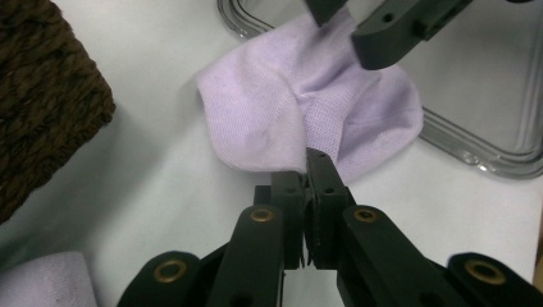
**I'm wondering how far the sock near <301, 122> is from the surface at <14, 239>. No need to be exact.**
111 millimeters

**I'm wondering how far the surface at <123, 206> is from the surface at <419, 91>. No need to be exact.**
156 millimeters

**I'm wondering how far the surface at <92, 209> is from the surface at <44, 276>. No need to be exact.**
29 millimeters

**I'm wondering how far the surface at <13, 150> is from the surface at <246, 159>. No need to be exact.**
75 millimeters

